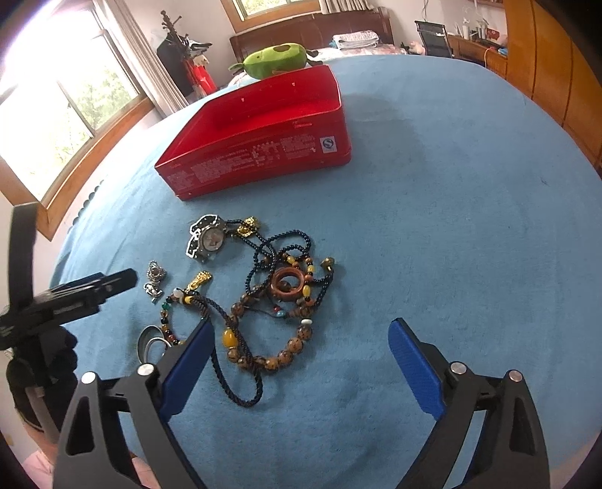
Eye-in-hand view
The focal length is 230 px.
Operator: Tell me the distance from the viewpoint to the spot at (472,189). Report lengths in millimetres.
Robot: approx. 183 millimetres
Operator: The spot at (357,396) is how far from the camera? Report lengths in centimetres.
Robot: approx. 13.3 centimetres
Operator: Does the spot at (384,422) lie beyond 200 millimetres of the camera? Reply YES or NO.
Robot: NO
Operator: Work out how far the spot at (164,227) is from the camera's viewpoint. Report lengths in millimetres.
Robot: approx. 281 millimetres
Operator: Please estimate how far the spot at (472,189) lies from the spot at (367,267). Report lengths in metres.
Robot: approx. 0.147 metres
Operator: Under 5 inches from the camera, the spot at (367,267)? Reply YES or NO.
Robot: NO
